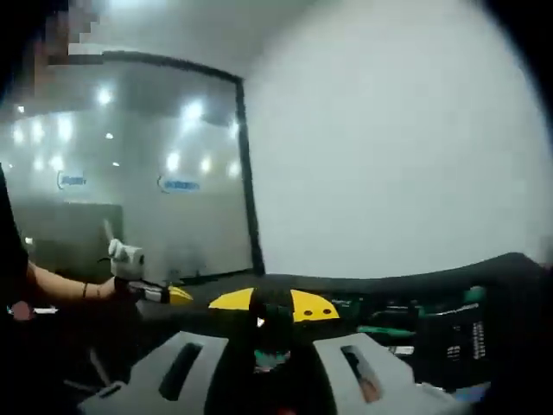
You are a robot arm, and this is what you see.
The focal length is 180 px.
Looking through the camera, the point at (x=232, y=153) is about 45.2 inches away.
A straight line from the point at (x=225, y=76) to the point at (x=232, y=153) would be 30.2 inches long.
Of the point at (x=225, y=76) and the point at (x=410, y=143), the camera is farther from the point at (x=225, y=76).
In this image, the depth of the point at (x=181, y=272) is roughly 31.5 inches.
The point at (x=261, y=79) lies at roughly 42.2 inches from the camera.
